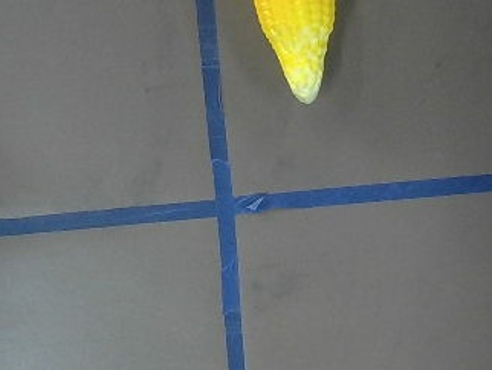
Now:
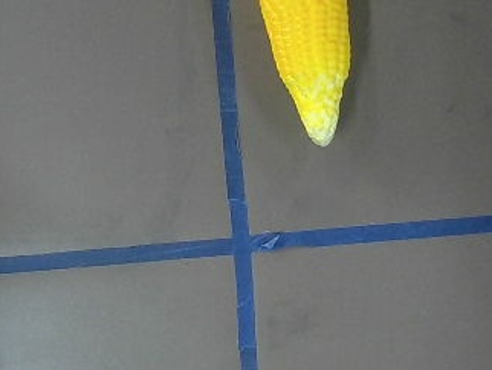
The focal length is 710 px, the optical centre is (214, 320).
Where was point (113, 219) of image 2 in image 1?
[93, 181]
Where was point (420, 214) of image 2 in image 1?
[407, 174]
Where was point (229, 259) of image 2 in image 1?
[213, 221]
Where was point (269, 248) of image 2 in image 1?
[253, 210]
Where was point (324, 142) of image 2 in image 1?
[309, 100]
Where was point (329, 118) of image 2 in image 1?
[313, 74]
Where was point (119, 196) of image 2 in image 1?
[99, 157]
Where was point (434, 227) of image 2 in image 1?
[421, 187]
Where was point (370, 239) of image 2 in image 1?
[356, 200]
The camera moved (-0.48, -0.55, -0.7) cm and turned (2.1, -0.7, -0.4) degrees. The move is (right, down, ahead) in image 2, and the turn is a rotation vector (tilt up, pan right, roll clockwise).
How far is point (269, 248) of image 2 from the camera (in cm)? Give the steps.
Match in image 1: (253, 210)
Lens distortion: small
Without the rotation = (253, 210) rotated by (-2.1, 0.7, 0.4) degrees = (262, 237)
Shift in y = 237 − 248 = -11 px
Pixels from centre = 237 − 320 = -83 px
Depth = (focal length × move down − pixels from centre × move ahead) ÷ shift = (710 × (-0.55) − (-83) × (-0.7)) ÷ (-11) = (-390.5 − 58.1) ÷ (-11) = -448.6 ÷ (-11) = 40.8 cm
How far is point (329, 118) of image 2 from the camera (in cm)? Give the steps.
Match in image 1: (313, 74)
Lens distortion: small
Without the rotation = (313, 74) rotated by (-2.1, 0.7, 0.4) degrees = (322, 103)
Shift in y = 103 − 118 = -15 px
Pixels from centre = 103 − 320 = -217 px
Depth = (focal length × move down − pixels from centre × move ahead) ÷ shift = (710 × (-0.55) − (-217) × (-0.7)) ÷ (-15) = (-390.5 − 151.9) ÷ (-15) = -542.4 ÷ (-15) = 36.2 cm
